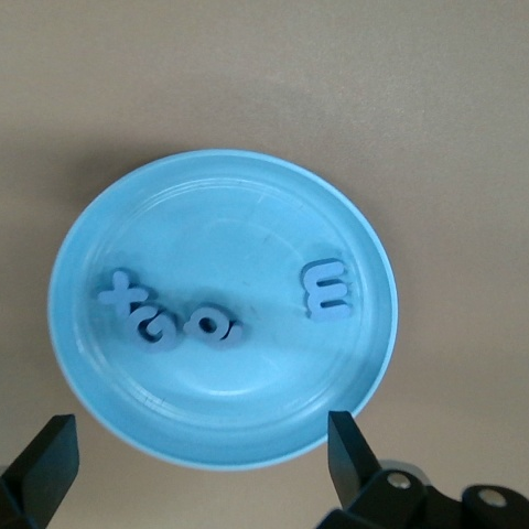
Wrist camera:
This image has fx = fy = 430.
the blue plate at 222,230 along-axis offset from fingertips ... 9.0 centimetres
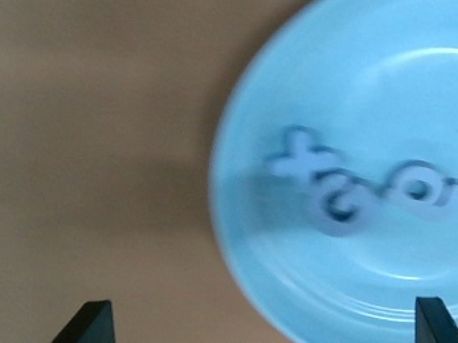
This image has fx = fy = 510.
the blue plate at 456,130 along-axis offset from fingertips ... 7.0 centimetres
